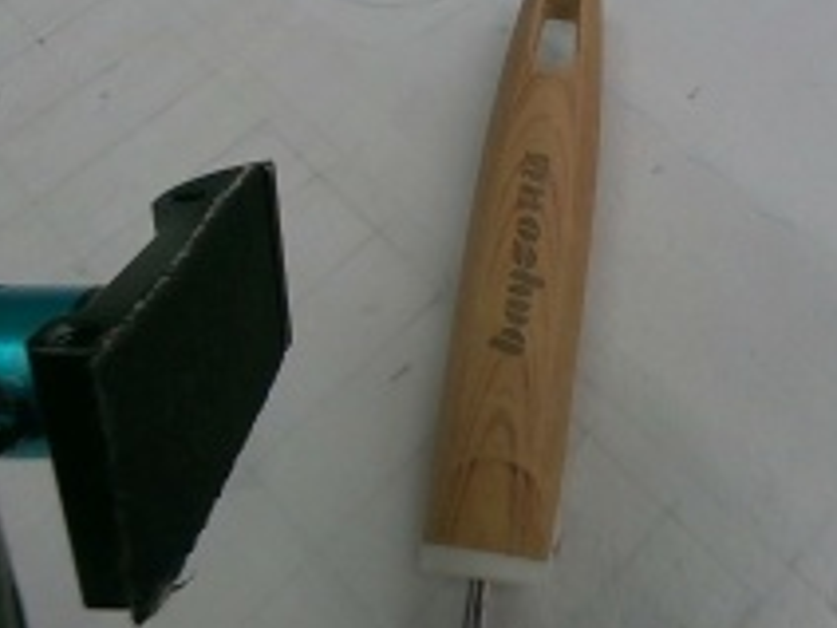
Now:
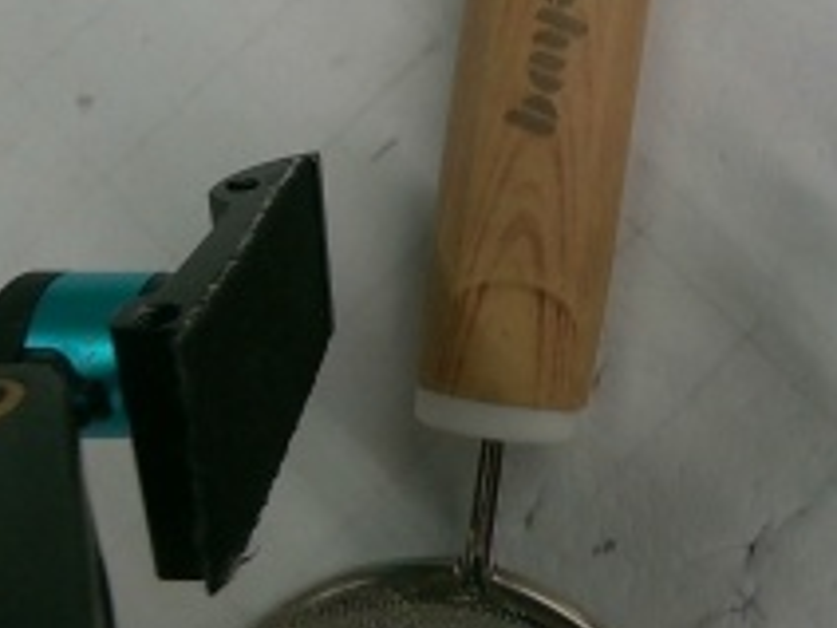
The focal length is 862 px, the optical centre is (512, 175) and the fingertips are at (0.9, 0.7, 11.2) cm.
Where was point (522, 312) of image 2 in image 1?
[500, 481]
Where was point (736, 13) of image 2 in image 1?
[652, 274]
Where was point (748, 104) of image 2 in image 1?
[662, 338]
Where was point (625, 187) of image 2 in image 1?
[573, 394]
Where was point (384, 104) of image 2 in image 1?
[401, 340]
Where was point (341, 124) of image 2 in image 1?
[368, 354]
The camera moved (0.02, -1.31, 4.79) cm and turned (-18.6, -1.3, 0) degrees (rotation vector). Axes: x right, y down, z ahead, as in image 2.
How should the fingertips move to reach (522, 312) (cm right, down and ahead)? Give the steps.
Match in image 1: (500, 481)
Lens distortion: small
With the camera's turn undone = (500, 481) rotated by (18.6, 1.3, 0) degrees = (520, 189)
Disparity in y = 189 - 312 = -123 px
Pixels from centre = 189 - 175 = 14 px
Depth = (focal length * move down - pixels from centre * move ahead) / disparity = (862 * (-1.31) - 14 * 4.79) / (-123) = (-1129.22 - 67.06) / (-123) = -1196.28 / (-123) = 9.7 cm
Right of the camera = (x - centre x) * depth / focal length = (522 - 512) * 9.7 / 862 = 0.1 cm
Down from the camera = (y - centre y) * depth / focal length = (312 - 175) * 9.7 / 862 = 1.5 cm
From the fingertips = (right, down, depth) - fingertips = (0.1, 1.5, 9.7) - (0.9, 0.7, 11.2) = (-0.8, 0.8, -1.5) cm
Between the fingers? yes
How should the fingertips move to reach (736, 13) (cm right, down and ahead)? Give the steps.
Match in image 1: (652, 274)
Lens distortion: small
With the camera's turn undone = (652, 274) rotated by (18.6, 1.3, 0) degrees = (675, -9)
Disparity in x = 675 - 736 = -61 px
Pixels from centre = 675 - 512 = 163 px
Depth = (focal length * move right - pixels from centre * move ahead) / disparity = (862 * 0.02 - 163 * 4.79) / (-61) = (17.24 - 780.77) / (-61) = -763.53 / (-61) = 12.5 cm
Right of the camera = (x - centre x) * depth / focal length = (736 - 512) * 12.5 / 862 = 3.2 cm
Down from the camera = (y - centre y) * depth / focal length = (13 - 175) * 12.5 / 862 = -2.3 cm
From the fingertips = (right, down, depth) - fingertips = (3.2, -2.3, 12.5) - (0.9, 0.7, 11.2) = (2.3, -3.0, 1.3) cm
Between the fingers? no
